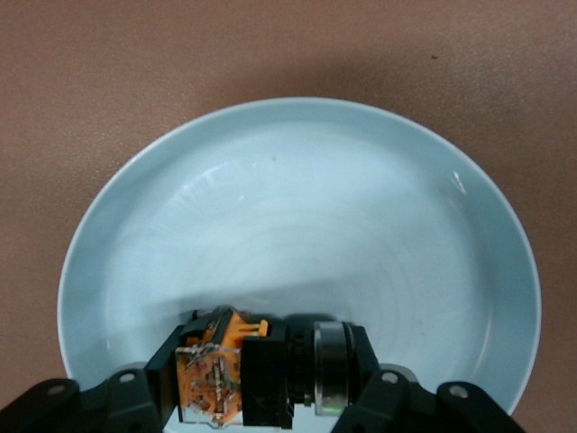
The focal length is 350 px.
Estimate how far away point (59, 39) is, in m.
0.13
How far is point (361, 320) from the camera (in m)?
0.15
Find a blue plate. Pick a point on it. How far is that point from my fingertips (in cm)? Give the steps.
Where the fingertips would meet: at (269, 352), depth ~ 16.4 cm
Blue plate: at (293, 205), depth ~ 13.7 cm
Forward = object depth - fingertip depth = 13.7 - 16.4 = -2.7 cm
Right of the fingertips ~ 1.1 cm
Down from the fingertips ~ -6.8 cm
Straight-line distance = sqrt(forward**2 + right**2 + down**2) = sqrt((-2.7)**2 + 1.1**2 + (-6.8)**2) = 7.4 cm
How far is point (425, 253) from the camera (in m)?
0.14
